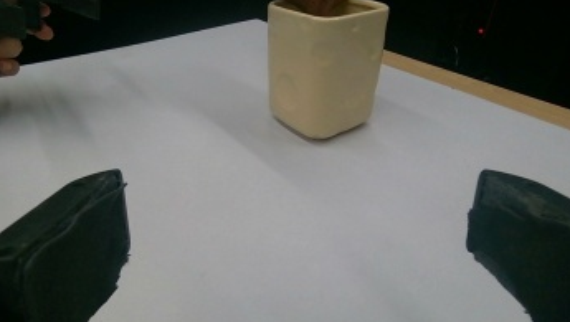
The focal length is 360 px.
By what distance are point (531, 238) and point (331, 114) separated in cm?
24.5

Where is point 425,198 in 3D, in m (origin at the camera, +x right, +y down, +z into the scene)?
(0.103, 0.028, 0.269)

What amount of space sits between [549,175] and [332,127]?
0.174 m

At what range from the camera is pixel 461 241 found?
235mm

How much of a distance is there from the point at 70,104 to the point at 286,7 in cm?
25.8

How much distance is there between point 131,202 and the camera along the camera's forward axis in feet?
0.850

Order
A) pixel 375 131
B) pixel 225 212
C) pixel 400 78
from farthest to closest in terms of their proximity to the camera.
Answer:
pixel 400 78 → pixel 375 131 → pixel 225 212

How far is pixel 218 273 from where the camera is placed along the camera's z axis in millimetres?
211

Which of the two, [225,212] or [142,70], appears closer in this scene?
[225,212]

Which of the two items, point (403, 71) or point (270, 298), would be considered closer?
point (270, 298)

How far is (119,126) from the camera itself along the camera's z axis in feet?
1.142

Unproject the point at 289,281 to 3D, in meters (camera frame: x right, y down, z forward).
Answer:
(0.003, 0.069, 0.207)

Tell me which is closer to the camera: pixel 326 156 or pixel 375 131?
pixel 326 156

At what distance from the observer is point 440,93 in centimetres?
42.1

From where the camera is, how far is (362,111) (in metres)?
0.335

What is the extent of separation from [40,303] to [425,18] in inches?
71.75

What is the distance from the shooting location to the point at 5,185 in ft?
0.887

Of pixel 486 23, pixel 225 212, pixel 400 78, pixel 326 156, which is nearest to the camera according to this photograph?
pixel 225 212

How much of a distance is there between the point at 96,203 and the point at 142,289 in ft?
0.492

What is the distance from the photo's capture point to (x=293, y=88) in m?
0.311

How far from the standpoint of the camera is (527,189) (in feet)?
0.254

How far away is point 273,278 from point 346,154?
143 mm

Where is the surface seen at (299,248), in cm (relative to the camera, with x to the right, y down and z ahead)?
(0.9, 5.5, 22.8)
